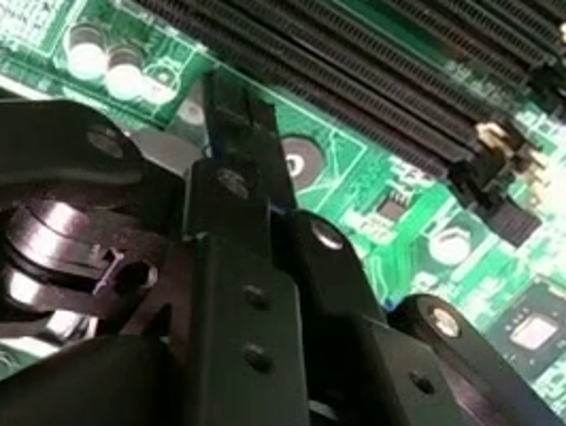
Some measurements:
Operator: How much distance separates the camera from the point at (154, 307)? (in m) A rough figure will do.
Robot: 0.11
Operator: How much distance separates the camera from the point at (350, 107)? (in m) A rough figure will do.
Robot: 0.15
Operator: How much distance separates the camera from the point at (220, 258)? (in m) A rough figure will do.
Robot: 0.11
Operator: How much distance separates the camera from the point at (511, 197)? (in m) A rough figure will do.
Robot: 0.16
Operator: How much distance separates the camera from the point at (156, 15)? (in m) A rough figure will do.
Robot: 0.14
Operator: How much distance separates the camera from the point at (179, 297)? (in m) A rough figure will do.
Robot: 0.10
